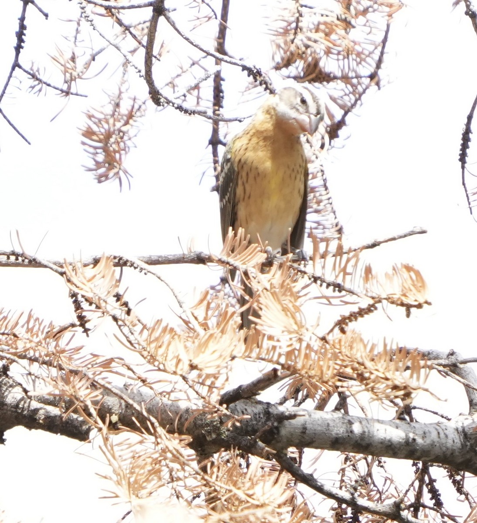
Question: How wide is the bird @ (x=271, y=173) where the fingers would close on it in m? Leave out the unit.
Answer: 0.062

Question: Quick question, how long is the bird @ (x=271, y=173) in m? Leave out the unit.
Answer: 0.170

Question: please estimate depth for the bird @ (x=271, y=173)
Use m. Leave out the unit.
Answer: 0.642

